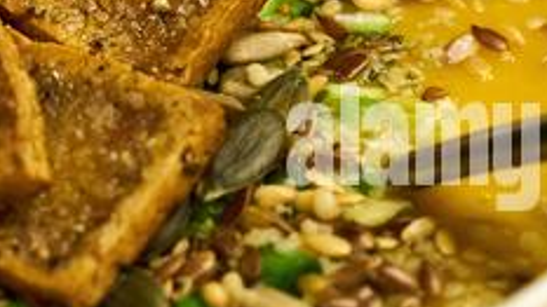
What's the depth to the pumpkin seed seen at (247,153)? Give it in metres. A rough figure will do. 0.33
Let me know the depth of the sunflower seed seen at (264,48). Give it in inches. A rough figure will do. 14
